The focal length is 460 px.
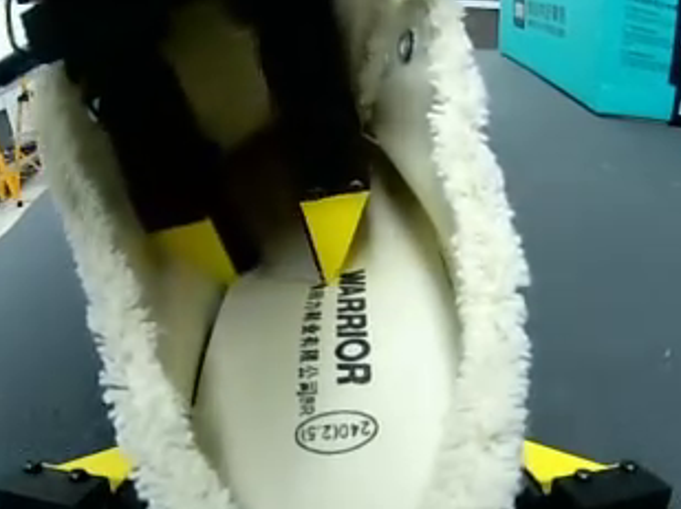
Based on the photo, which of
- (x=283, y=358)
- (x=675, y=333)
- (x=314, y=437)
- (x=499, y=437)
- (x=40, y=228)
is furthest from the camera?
(x=40, y=228)

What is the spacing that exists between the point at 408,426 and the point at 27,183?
3538mm

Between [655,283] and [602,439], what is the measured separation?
88 mm

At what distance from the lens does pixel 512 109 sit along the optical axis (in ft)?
1.209

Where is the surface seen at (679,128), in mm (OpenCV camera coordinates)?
(323, -121, 342)

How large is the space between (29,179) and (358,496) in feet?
11.789

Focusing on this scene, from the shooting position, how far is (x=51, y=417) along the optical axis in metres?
0.122

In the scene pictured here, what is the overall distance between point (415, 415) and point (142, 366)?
5.2 cm

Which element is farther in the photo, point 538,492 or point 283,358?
point 283,358

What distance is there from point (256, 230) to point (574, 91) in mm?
390

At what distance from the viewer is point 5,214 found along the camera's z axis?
2373 mm

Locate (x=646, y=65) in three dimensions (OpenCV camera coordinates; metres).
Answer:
(0.270, -0.168, 0.318)

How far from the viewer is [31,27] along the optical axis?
0.259ft

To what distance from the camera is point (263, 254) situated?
5.52 inches

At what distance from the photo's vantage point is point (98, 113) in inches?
4.06

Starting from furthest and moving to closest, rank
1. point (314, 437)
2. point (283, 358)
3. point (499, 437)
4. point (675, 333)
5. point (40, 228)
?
point (40, 228) → point (675, 333) → point (283, 358) → point (314, 437) → point (499, 437)

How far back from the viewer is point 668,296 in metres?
0.152

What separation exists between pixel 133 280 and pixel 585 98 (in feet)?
1.377

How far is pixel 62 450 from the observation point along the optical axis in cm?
11.1

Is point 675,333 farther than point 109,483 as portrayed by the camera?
Yes

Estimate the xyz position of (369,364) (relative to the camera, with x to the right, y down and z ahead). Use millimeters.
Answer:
(6, 24, 100)

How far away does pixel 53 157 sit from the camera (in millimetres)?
91

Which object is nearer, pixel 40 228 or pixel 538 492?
pixel 538 492
